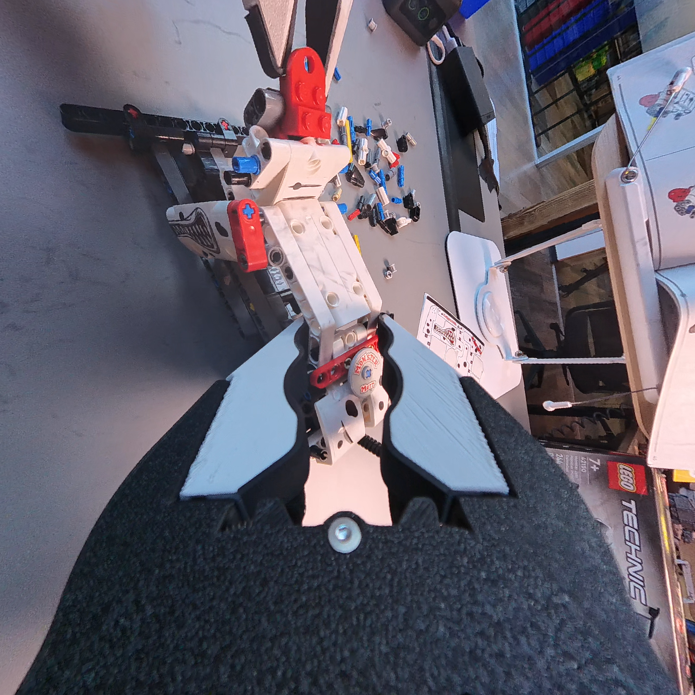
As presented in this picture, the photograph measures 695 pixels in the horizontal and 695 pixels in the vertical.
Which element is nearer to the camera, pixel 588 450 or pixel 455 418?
pixel 455 418

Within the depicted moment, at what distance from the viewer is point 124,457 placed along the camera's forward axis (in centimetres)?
13.9

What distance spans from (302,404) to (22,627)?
0.443 ft

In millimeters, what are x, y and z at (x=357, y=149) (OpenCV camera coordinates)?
(9, -186, 274)

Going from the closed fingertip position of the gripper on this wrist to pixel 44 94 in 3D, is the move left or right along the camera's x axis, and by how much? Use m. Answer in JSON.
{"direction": "left", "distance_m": 0.141}

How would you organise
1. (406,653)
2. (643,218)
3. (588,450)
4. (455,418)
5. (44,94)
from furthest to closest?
(588,450) > (643,218) > (44,94) > (455,418) > (406,653)

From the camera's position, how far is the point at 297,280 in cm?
11.4

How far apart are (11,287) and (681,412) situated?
1.477ft

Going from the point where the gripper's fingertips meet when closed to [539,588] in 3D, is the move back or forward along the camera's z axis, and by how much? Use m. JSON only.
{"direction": "back", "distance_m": 0.107}

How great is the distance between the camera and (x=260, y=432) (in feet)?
0.25

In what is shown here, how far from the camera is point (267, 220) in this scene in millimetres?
113

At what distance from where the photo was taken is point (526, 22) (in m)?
3.49

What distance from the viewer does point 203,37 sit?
0.623ft

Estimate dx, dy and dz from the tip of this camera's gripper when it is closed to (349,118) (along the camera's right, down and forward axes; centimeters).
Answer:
(0.2, -19.7, 11.6)

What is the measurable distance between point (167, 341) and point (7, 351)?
5.6 cm

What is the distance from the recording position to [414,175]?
0.34 meters

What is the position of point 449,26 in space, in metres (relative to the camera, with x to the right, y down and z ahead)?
(0.148, -0.464, 0.422)

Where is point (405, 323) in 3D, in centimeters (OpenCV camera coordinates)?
(5.8, -2.5, 29.2)

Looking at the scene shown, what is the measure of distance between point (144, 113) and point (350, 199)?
0.16 metres

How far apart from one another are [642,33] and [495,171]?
4271 millimetres

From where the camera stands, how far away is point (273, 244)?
11.6 cm

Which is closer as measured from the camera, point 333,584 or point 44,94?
point 333,584

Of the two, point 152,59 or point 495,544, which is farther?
point 152,59

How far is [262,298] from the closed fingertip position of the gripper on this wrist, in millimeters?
47

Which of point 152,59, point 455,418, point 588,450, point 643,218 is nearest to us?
point 455,418

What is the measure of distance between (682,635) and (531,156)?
13.729 feet

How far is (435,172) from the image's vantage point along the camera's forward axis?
36.8 centimetres
